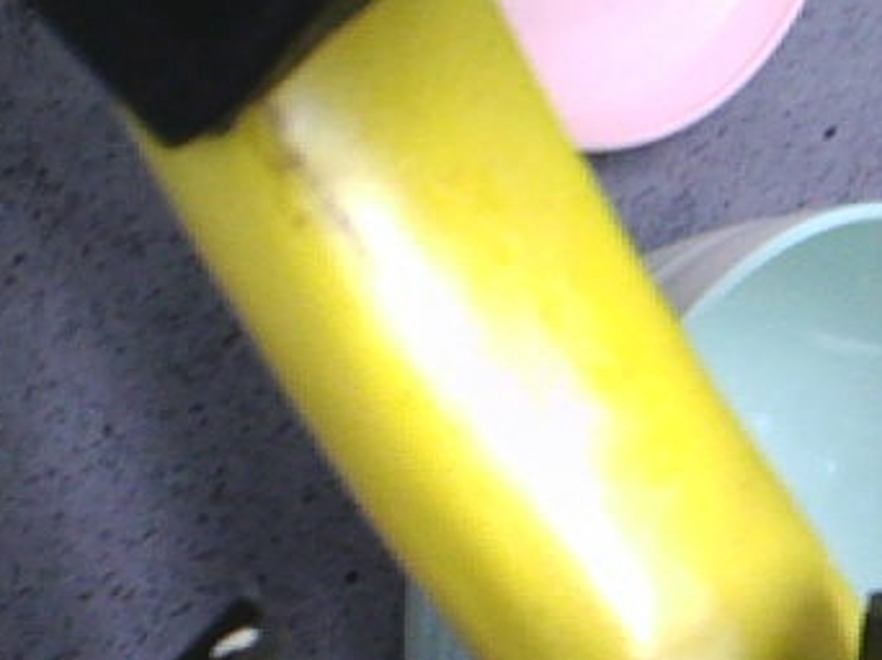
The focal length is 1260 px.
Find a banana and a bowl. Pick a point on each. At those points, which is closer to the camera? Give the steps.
Banana: pixel (429, 266), depth: about 12.2 cm
Bowl: pixel (875, 341), depth: about 34.6 cm
Compare the depths: 12.2 < 34.6
Closer to the camera: banana
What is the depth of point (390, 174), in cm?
12.0
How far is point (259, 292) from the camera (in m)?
0.126
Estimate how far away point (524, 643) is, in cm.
12.8
